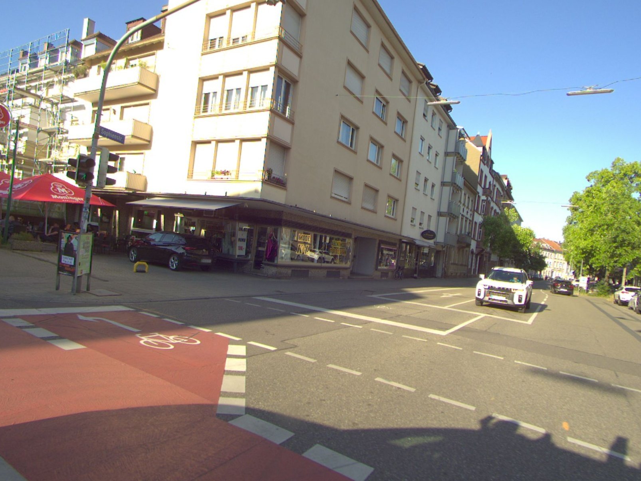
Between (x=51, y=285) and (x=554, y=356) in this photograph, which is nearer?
(x=554, y=356)

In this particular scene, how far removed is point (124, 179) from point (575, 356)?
21300 millimetres

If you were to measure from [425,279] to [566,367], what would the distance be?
96.9 feet

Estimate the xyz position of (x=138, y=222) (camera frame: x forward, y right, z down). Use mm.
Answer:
(27812, -12760, -1227)

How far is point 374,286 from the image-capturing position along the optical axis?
21.2m

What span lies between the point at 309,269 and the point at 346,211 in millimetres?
4438

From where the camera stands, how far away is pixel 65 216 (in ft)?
83.7

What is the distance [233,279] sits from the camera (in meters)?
15.2

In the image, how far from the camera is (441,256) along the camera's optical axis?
41133 mm

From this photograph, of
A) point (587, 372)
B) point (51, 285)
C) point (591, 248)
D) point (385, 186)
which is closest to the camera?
point (587, 372)

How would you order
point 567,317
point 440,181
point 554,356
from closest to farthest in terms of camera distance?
point 554,356 < point 567,317 < point 440,181

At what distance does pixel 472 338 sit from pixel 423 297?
970 cm

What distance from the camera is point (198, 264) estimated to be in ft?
49.9

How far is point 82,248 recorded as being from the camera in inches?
333

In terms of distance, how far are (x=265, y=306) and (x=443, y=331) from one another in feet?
14.4

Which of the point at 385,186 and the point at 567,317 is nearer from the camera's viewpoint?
the point at 567,317

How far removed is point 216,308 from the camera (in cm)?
896

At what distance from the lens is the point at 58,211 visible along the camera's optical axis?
2615 cm

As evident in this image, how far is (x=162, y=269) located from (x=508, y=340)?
12697 millimetres

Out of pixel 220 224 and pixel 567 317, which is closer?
pixel 567 317

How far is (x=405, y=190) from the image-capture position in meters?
29.5

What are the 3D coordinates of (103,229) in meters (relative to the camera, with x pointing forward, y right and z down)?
(23.54, -12.91, -0.60)

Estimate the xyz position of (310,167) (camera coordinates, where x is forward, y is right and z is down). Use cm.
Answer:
(1848, -47, -328)
